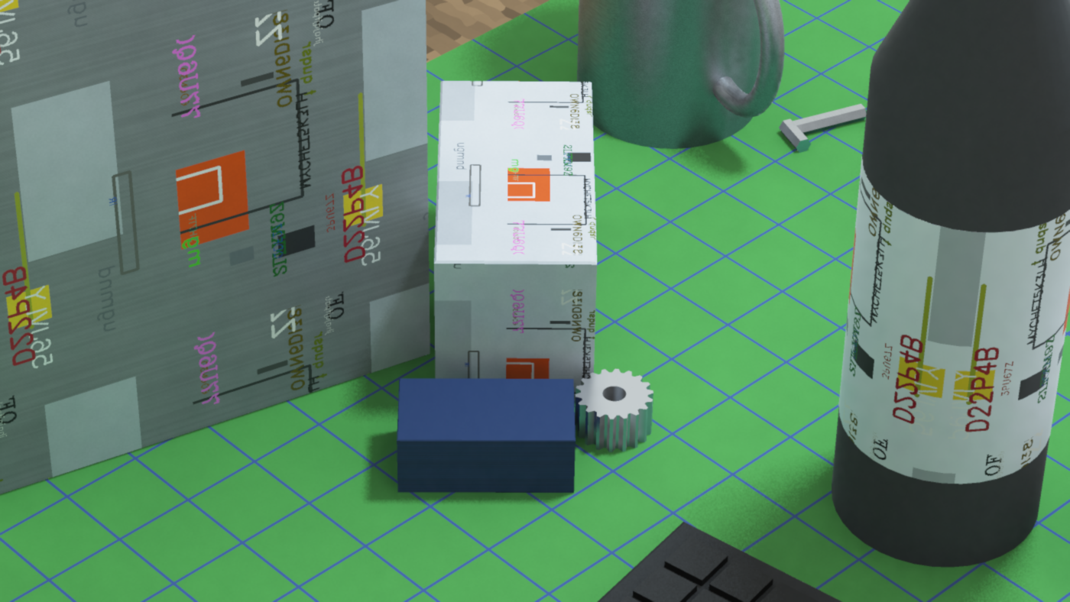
the hex key seen at 819,124 depth (from camera) (millimeters)	1327
the gear seen at 613,410 to the block seen at 485,435 dist (millimeters)	54
the hex key seen at 819,124 distance from the box seen at 515,231 (millimeters)	215
viewer distance to the gear seen at 613,410 (millimeters)	1160
spatial distance the surface at 518,172 to the surface at 944,86 (millimeters)	233
the surface at 772,19 distance from the surface at 1011,426 (millimeters)	240
the box seen at 515,231 camera depth (millimeters)	1162
range the surface at 39,83 to the surface at 155,259 (millimeters)	94
